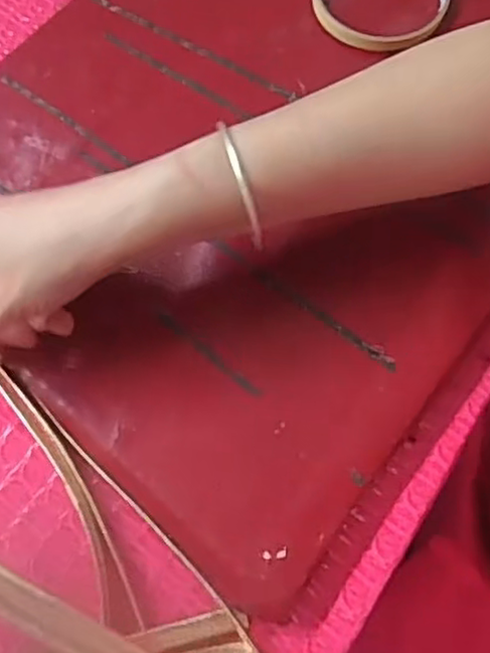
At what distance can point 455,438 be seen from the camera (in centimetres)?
34.5

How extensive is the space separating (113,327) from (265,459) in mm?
97

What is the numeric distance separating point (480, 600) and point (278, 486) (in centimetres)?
17.5

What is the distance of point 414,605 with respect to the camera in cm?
41.7

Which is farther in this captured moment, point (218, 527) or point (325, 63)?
point (325, 63)

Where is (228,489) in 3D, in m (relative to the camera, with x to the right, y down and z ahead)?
(-0.008, 0.072, 0.315)

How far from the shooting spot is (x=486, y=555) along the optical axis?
1.414 feet

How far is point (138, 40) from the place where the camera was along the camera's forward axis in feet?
1.29

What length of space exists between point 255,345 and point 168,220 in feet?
0.31

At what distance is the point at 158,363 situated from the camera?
33.1cm

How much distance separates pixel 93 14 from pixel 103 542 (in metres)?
0.30

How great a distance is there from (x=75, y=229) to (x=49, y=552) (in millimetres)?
159

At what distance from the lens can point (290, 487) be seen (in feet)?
1.04

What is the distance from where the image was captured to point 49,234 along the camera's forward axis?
26.0cm

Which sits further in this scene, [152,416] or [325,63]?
[325,63]

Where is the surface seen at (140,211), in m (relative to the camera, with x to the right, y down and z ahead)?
(-0.041, -0.045, 0.260)

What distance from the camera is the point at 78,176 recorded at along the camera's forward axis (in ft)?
1.20

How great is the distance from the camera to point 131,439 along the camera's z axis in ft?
1.05

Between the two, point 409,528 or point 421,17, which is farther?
point 421,17

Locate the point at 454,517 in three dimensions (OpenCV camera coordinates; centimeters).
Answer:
(12.2, 11.1, 42.8)

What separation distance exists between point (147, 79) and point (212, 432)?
0.21 meters
